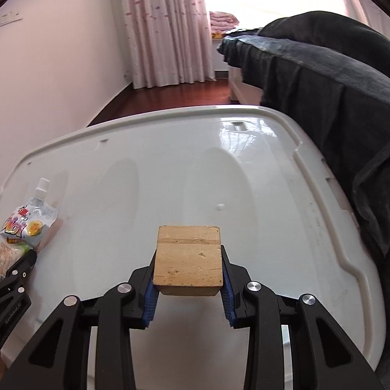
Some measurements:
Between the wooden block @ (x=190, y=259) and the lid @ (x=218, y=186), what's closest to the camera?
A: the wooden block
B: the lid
A: the wooden block
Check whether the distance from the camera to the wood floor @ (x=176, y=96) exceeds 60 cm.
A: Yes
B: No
A: Yes
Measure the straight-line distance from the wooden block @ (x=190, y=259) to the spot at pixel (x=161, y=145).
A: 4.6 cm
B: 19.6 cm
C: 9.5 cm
B: 19.6 cm
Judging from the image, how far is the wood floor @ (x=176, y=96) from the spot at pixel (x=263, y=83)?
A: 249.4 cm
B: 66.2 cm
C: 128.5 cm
C: 128.5 cm
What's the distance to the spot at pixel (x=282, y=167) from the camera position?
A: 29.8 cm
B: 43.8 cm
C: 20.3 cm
C: 20.3 cm
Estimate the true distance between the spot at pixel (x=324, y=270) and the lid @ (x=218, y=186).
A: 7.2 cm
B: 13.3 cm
B: 13.3 cm
